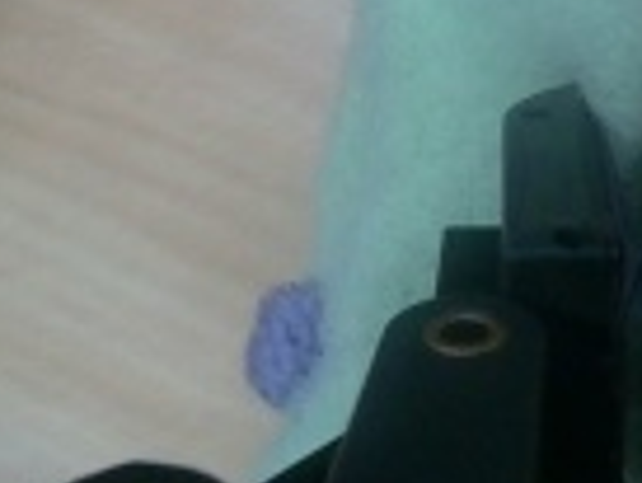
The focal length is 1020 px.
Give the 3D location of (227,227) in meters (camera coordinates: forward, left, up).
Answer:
(0.214, 0.018, 0.003)

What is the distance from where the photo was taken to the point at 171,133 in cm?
22.6

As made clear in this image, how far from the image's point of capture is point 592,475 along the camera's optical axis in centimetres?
7.7

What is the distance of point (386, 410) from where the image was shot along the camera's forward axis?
6.5 cm

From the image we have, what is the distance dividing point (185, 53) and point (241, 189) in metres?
0.038

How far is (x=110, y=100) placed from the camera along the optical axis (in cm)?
23.4

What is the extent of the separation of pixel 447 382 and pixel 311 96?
0.513 feet

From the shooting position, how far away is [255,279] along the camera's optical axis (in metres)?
0.208

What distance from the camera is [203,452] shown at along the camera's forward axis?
0.199m

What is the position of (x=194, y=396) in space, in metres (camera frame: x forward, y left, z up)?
(0.204, 0.022, -0.029)

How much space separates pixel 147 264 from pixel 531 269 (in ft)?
0.497

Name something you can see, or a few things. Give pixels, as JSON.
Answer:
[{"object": "fuzzy pale green glove", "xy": [625, 11]}]

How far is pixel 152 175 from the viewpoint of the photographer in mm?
224

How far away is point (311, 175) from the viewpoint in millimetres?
211
